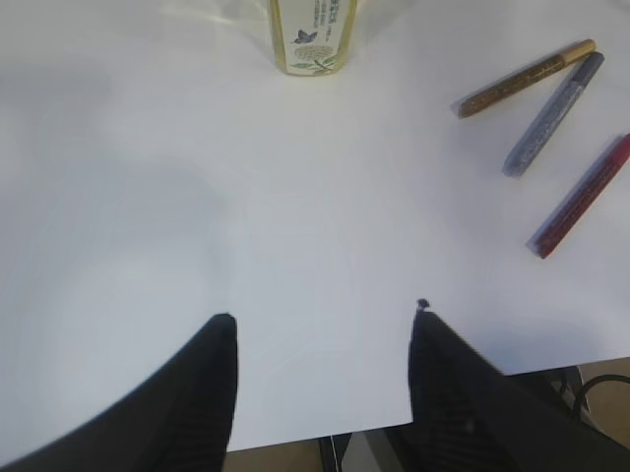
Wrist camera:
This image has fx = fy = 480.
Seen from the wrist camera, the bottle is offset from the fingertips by 0.7 centimeters to the left.
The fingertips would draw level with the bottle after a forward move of 24.8 centimeters.
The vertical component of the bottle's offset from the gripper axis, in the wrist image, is 7.5 centimeters up.
